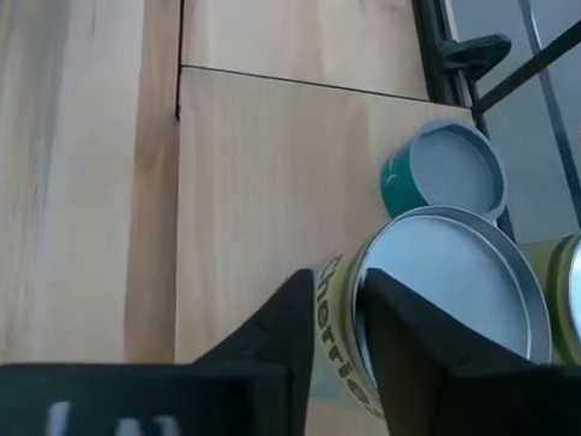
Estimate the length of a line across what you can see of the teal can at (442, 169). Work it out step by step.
Actual size ≈ 7.0 cm
Edge pixels: (384, 166), (503, 173)
Size in pixels = √((503 − 384)² + (173 − 166)²) = 119 px
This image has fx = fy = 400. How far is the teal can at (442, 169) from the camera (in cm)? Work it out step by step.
Depth = focal length × actual size ÷ size in pixels = 400 × 7.0 ÷ 119 = 23.5 cm
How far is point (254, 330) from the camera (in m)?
0.070
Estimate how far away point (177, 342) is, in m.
0.178
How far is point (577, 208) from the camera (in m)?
1.397
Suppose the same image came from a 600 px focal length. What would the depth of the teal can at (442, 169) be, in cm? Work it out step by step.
Depth = focal length × actual size ÷ size in pixels = 600 × 7.0 ÷ 119 = 35.3 cm
